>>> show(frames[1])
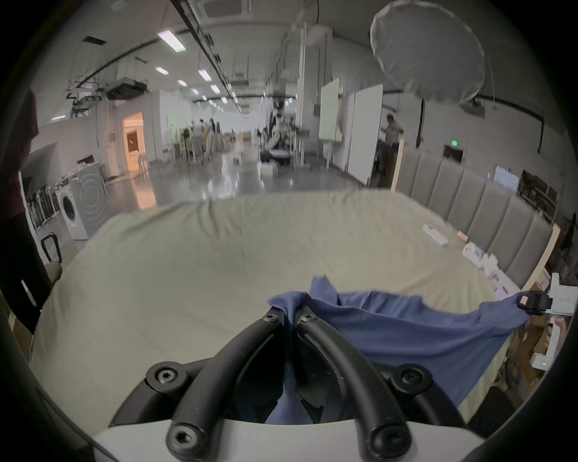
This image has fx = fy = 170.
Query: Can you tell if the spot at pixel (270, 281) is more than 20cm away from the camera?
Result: yes
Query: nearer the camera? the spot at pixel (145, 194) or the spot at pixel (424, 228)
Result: the spot at pixel (424, 228)
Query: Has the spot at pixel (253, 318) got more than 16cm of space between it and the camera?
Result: yes
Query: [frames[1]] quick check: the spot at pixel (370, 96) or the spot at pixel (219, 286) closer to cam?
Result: the spot at pixel (219, 286)
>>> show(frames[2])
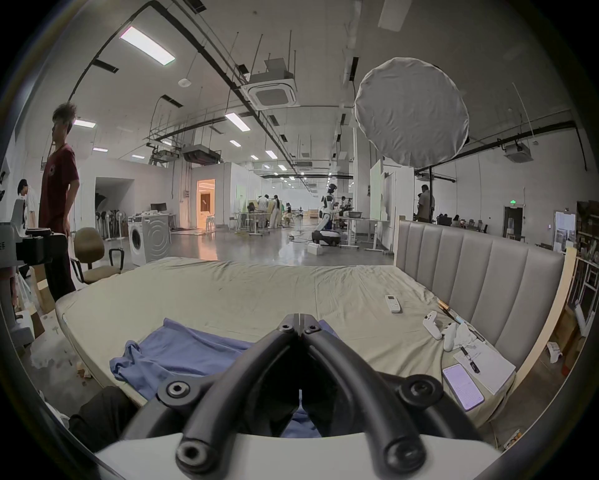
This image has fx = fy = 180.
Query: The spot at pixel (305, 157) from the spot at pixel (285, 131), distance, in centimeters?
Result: 167.8cm
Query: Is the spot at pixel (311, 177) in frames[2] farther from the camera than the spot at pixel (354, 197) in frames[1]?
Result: yes
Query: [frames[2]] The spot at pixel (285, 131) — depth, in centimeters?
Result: 766.9cm
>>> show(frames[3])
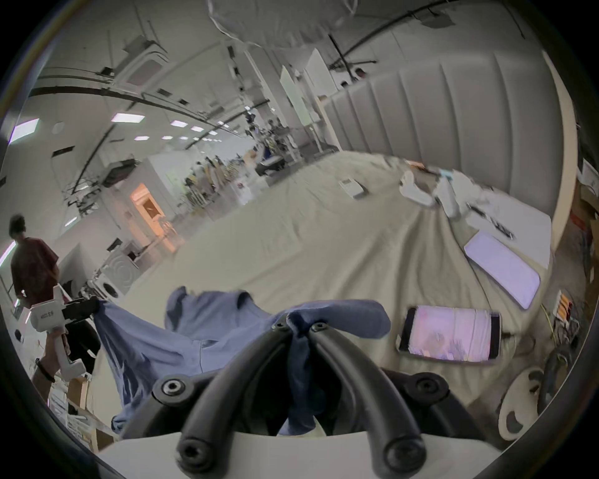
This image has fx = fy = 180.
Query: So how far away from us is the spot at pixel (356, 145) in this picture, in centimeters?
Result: 81.1cm
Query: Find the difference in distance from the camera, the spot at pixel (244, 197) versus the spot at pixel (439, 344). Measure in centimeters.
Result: 328.1cm
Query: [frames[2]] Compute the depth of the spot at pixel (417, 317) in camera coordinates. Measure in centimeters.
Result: 55.8cm
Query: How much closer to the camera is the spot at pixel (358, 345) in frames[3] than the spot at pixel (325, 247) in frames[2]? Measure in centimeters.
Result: 408.8cm
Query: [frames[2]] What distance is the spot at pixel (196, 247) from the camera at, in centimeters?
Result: 406.1cm
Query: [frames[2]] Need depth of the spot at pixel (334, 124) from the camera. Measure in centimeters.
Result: 676.4cm
